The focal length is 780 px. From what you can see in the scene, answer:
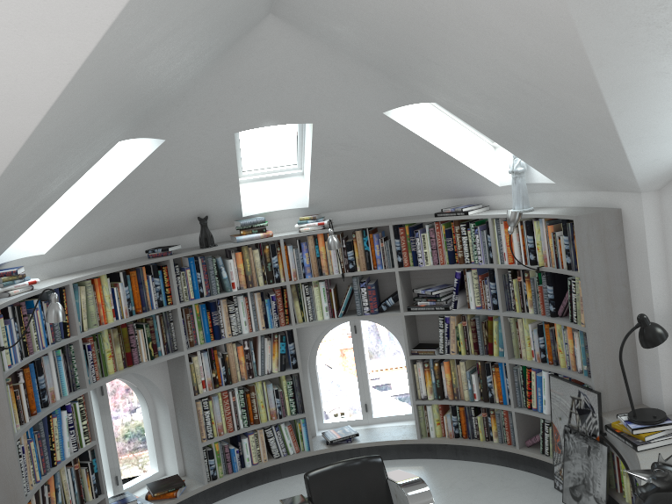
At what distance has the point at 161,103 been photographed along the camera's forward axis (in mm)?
4595

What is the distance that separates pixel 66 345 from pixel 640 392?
3.98 meters

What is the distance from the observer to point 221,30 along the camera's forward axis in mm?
3827

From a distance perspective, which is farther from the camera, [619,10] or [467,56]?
[467,56]

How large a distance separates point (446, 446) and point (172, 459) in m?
2.30

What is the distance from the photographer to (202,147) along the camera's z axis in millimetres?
5585

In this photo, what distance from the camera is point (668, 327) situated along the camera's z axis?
4991 millimetres

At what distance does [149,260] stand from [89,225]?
599 millimetres

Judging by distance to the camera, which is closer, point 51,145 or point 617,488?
point 51,145

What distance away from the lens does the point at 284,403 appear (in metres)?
6.76

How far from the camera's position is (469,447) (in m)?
6.50

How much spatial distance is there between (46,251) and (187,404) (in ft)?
5.59

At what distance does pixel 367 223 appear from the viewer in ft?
21.7

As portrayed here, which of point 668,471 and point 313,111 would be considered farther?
point 313,111

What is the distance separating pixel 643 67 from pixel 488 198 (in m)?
3.24

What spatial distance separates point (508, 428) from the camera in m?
6.26

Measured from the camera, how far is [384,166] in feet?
20.3

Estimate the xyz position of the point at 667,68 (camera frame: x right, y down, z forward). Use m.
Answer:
(1.39, -0.77, 3.17)

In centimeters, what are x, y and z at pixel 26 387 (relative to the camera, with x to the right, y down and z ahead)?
(-195, 86, 510)

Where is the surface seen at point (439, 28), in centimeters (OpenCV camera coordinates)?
(46, -100, 343)

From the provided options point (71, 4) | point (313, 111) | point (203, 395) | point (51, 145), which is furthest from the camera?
point (203, 395)

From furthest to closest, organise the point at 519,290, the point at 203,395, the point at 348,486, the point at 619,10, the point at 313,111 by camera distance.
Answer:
the point at 203,395 > the point at 519,290 > the point at 313,111 > the point at 348,486 > the point at 619,10

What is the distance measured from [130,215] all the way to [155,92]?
205 cm
